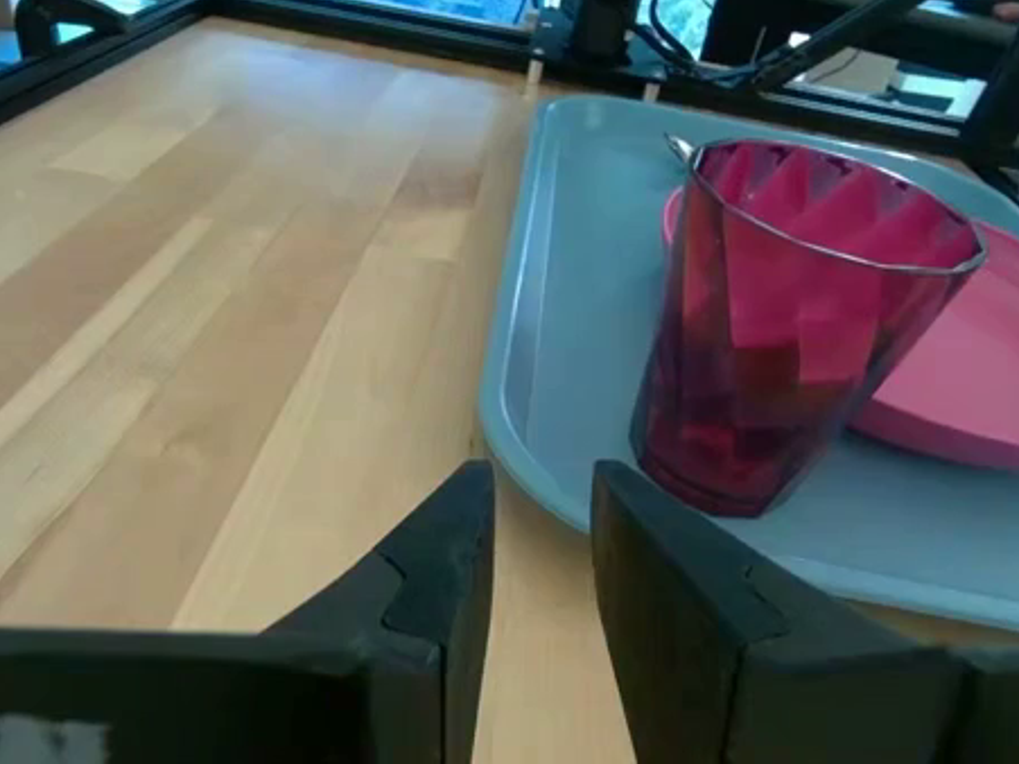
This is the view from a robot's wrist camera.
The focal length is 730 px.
How long is the dark-red cup at <823, 256> in actual size, in cm? Answer: 13.4cm
Determine whether the dark-red cup at <823, 256> is narrower than 20cm. Answer: Yes
Camera distance of the dark-red cup at <823, 256>, in cm? Answer: 20.2cm
